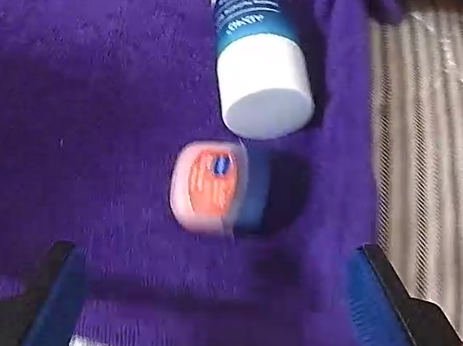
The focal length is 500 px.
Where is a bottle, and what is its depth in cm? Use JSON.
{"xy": [267, 100], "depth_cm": 18.9}
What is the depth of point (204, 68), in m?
0.23
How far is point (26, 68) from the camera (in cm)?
23.8
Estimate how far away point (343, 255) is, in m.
0.15
